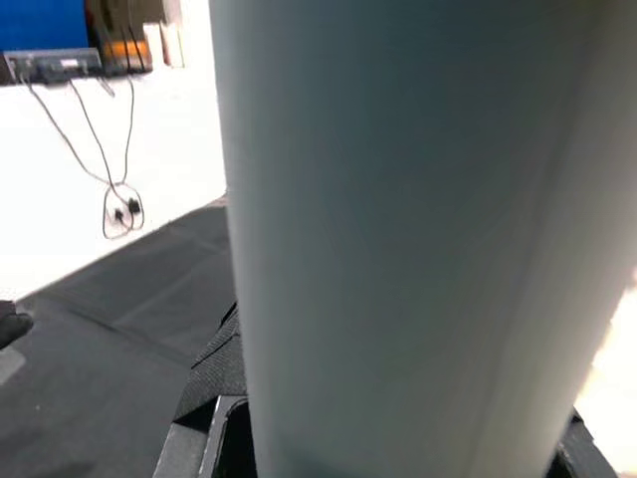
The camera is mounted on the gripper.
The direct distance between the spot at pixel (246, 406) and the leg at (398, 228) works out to 4.1 cm.
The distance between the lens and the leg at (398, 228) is 4.2 cm.
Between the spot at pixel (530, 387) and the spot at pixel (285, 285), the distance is 3.4 cm.
